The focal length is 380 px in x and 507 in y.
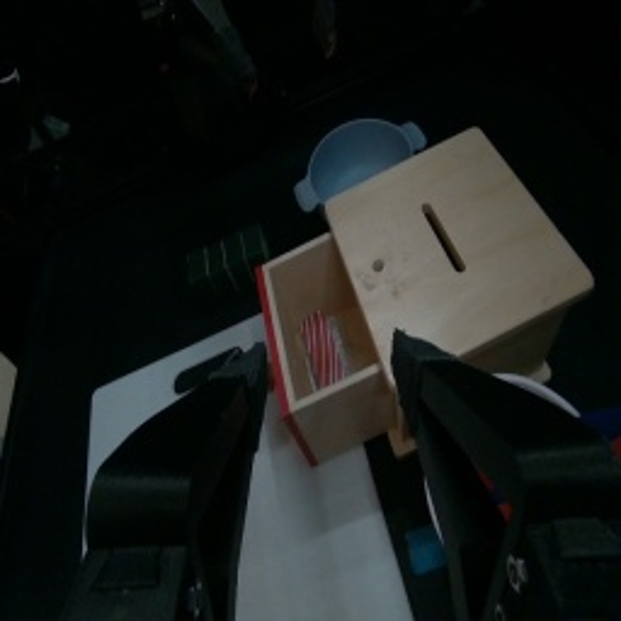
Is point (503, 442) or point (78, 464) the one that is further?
point (78, 464)

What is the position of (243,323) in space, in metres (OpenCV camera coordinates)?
(-0.076, 0.011, 0.440)

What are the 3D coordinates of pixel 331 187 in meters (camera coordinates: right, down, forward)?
(0.028, -0.121, 0.498)

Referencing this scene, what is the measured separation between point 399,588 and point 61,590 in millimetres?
299

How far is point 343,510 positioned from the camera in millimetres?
319

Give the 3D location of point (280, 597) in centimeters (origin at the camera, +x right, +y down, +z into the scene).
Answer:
(-2.4, 16.9, 29.8)

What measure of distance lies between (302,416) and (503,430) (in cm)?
20.9

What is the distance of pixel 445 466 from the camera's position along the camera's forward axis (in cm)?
11.3

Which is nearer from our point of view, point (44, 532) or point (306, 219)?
point (44, 532)

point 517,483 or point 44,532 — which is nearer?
point 517,483

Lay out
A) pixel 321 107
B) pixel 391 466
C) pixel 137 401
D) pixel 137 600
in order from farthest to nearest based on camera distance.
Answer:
pixel 321 107 → pixel 137 401 → pixel 391 466 → pixel 137 600

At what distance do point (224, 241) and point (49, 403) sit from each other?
0.256 metres

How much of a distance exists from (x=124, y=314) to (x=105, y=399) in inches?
3.75

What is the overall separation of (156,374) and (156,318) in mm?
67

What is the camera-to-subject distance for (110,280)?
0.539m

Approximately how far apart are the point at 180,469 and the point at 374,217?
277 mm

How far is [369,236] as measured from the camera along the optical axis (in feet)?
1.041

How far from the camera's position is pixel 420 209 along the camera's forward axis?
0.318 meters

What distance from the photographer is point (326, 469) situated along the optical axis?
0.339 metres

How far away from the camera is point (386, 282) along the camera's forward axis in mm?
292

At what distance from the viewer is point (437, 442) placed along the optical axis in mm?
116

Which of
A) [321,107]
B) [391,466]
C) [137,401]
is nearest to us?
[391,466]

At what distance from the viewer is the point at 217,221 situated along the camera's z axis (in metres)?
0.544
